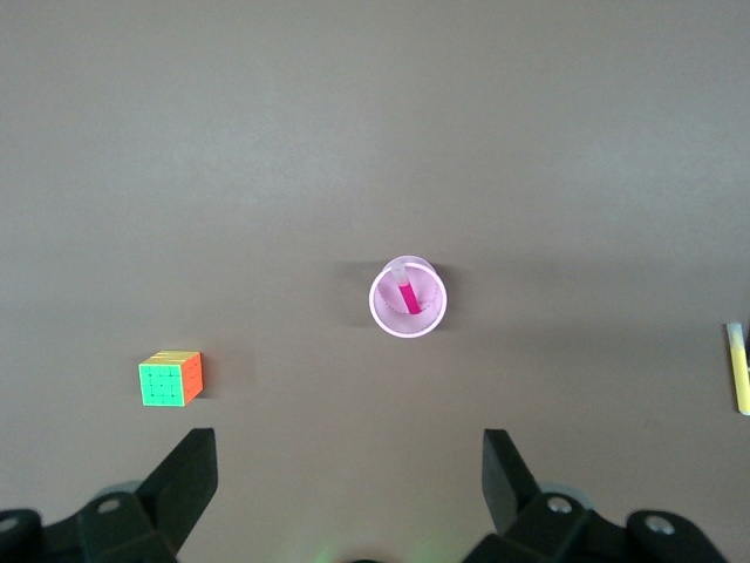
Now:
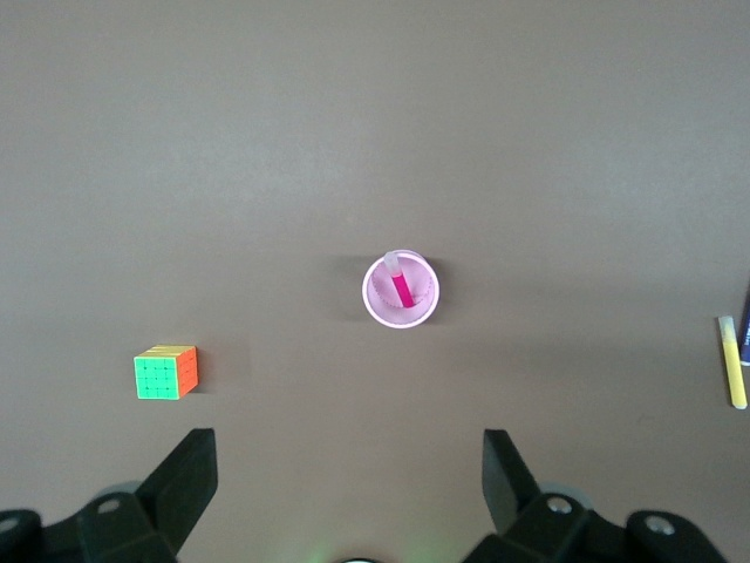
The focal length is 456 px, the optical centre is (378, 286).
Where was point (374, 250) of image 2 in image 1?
[380, 256]
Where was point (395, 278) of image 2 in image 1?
[402, 287]
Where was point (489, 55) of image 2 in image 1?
[498, 57]
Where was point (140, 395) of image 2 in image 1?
[145, 402]
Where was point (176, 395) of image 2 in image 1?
[181, 402]
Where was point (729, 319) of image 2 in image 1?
[737, 326]
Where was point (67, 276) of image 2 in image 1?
[69, 281]
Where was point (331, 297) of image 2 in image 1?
[336, 303]
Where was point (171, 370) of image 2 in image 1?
[176, 377]
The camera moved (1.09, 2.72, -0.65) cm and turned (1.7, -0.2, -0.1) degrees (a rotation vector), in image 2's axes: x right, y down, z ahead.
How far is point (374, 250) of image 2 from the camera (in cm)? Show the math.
In image 1: (380, 256)
Lens distortion: small
Without the rotation = (380, 256) rotated by (-1.7, 0.2, 0.1) degrees = (382, 270)
Parallax in y = 270 - 250 = 20 px
Pixels from centre = 270 - 286 = -16 px
Depth = (focal length * move down - pixels from centre * move ahead) / parallax = (456 * 2.72 - (-16) * (-0.65)) / 20 = (1240.32 - 10.4) / 20 = 1229.92 / 20 = 61.5 cm
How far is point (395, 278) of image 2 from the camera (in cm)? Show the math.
In image 1: (402, 287)
Lens distortion: small
Without the rotation = (402, 287) rotated by (-1.7, 0.2, 0.1) degrees = (404, 301)
Parallax in y = 301 - 278 = 23 px
Pixels from centre = 301 - 286 = 15 px
Depth = (focal length * move down - pixels from centre * move ahead) / parallax = (456 * 2.72 - 15 * (-0.65)) / 23 = (1240.32 - (-9.75)) / 23 = 1250.07 / 23 = 54.4 cm
